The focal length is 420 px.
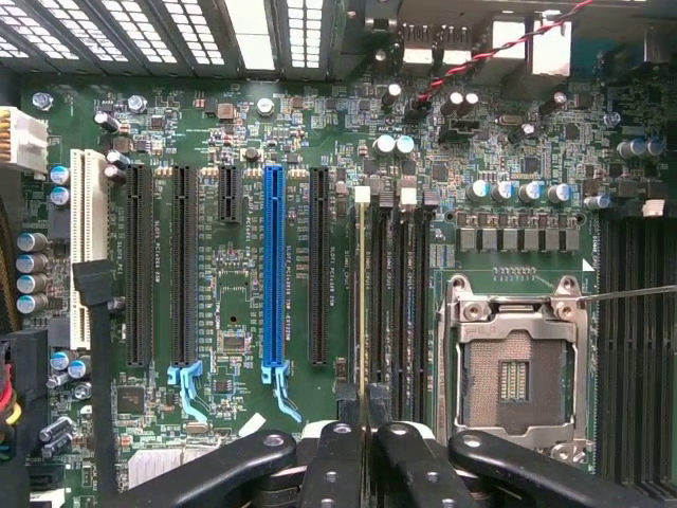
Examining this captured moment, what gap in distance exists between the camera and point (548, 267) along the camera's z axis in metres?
0.204

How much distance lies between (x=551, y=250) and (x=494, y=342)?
5.2 centimetres

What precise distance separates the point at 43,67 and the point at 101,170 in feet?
0.172

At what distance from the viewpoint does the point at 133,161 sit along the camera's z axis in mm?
191

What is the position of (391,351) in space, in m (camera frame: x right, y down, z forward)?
(0.026, 0.044, 0.197)

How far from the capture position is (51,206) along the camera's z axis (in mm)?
183

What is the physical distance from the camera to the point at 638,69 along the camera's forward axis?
0.623 feet

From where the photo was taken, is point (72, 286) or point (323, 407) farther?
point (323, 407)

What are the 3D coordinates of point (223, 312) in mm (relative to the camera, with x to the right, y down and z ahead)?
(-53, 25, 194)

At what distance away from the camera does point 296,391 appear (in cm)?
19.7

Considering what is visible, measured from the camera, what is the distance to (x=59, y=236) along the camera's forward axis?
18.4 cm

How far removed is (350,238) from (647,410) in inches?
6.77

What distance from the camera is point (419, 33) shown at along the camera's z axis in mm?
181

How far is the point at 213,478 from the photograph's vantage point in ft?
0.276

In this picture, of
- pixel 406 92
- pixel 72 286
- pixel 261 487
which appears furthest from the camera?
pixel 406 92

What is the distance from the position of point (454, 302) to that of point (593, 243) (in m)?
0.078

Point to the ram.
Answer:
[361, 307]

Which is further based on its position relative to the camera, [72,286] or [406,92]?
[406,92]
